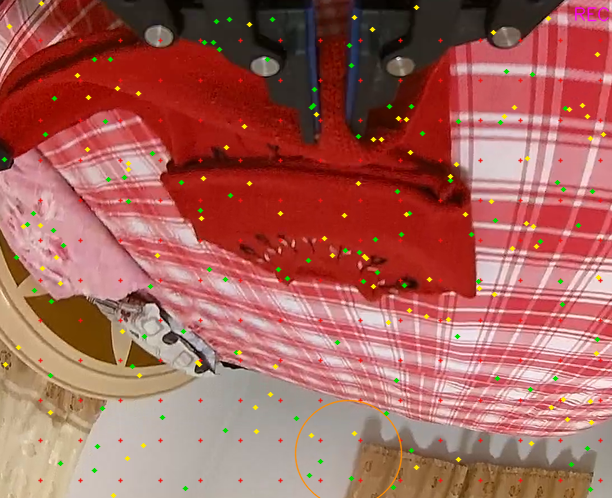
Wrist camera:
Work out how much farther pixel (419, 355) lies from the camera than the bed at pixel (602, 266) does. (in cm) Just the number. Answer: 34.2
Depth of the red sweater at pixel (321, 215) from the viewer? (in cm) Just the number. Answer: 34.9
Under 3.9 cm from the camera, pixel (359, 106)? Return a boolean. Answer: False
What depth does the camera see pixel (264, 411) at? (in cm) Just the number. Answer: 216.0
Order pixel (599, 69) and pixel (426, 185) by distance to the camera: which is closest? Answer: pixel (599, 69)
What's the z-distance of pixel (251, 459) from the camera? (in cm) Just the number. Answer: 197.0
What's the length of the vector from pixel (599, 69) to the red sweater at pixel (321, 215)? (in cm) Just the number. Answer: 28.2
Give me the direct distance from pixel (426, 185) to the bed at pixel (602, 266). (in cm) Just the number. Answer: 21.8
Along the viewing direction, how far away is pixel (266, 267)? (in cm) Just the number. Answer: 50.8
